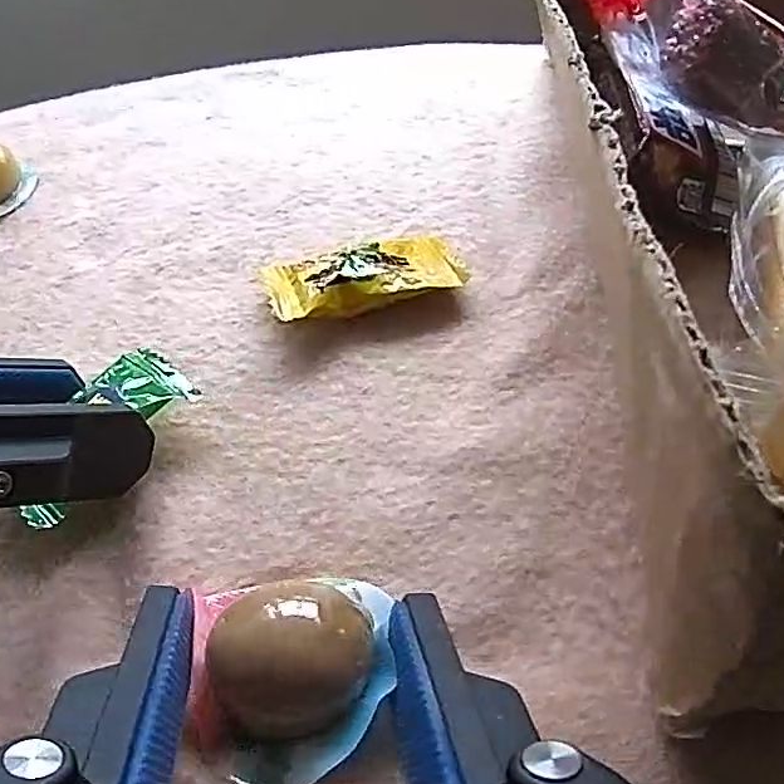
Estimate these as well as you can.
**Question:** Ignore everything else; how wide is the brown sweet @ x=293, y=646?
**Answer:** To grasp the brown sweet @ x=293, y=646, the gripper must open about 2.5 centimetres.

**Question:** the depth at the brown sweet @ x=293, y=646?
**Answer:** The depth of the brown sweet @ x=293, y=646 is 11.2 centimetres.

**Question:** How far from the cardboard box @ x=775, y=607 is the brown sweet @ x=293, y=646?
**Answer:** A string stretched from the brown sweet @ x=293, y=646 to the cardboard box @ x=775, y=607 would measure 6.8 centimetres.

